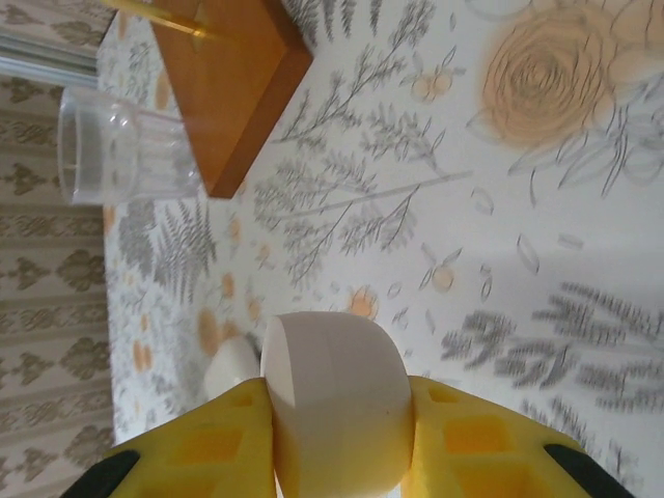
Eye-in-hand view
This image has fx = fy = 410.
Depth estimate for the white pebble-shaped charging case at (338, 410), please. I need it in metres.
0.074 metres
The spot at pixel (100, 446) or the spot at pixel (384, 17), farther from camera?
the spot at pixel (100, 446)
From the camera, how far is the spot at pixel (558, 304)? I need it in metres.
0.128 metres
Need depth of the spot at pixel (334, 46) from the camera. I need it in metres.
0.203 metres
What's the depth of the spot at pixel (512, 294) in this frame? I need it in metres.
0.139 metres
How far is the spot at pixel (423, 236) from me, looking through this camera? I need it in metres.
0.166 metres
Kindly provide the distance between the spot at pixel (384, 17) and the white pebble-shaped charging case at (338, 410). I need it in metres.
0.169 metres
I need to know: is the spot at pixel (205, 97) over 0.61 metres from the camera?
no
